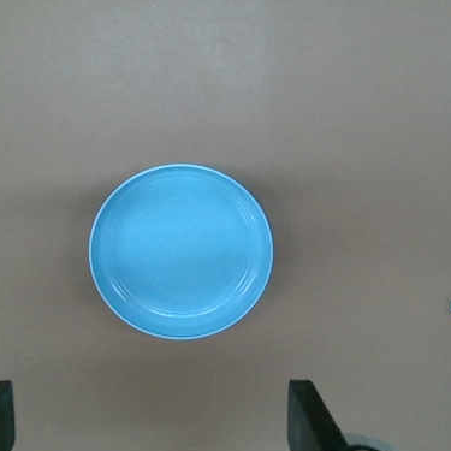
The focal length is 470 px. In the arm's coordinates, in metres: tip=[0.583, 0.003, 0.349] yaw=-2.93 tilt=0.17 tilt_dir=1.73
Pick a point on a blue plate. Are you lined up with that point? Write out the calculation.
Blue plate: at (182, 248)
Spot straight below the gripper: (174, 190)
Gap right in the picture ≈ 0.008 m
Gap up in the picture ≈ -0.065 m
Picture right, in the arm's axes = (cos(yaw), sin(yaw)) = (cos(-2.93), sin(-2.93)) = (-0.978, -0.210)
Picture up, in the arm's axes = (-sin(yaw), cos(yaw)) = (0.210, -0.978)
Move = gap right × picture right + gap up × picture up = 0.008 × (-0.978, -0.210) + (-0.065) × (0.210, -0.978) = (-0.021, 0.062) m
New position = tip + move = (0.583, 0.003) + (-0.021, 0.062) = (0.562, 0.065) m
Length of the move = √((-0.021)² + 0.062²) = 0.065 m
Lined up (within 0.02 m)? 0.065 ≥ 0.02, so no
